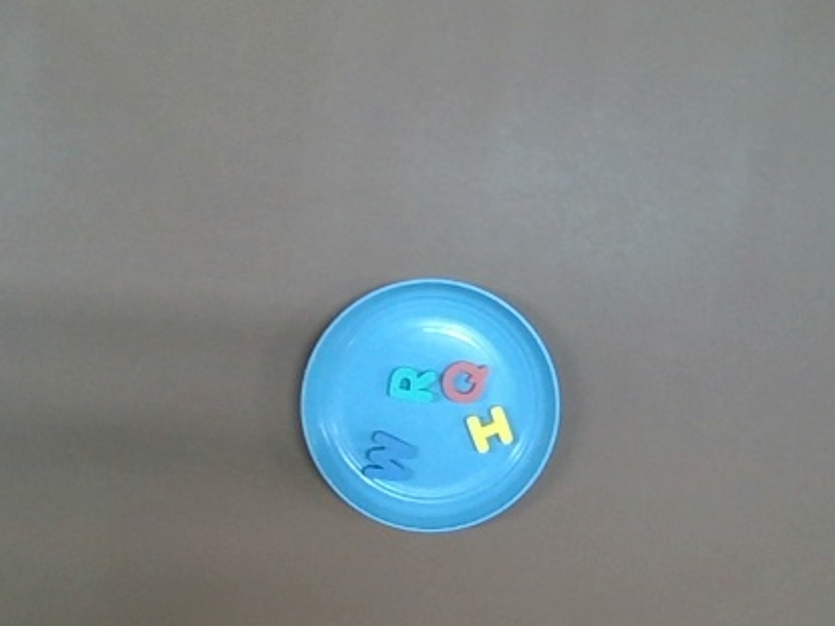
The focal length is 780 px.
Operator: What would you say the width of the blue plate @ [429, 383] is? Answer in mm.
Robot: Something like 196 mm.
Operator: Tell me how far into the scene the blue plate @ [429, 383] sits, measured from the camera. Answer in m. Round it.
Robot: About 0.61 m from the camera.
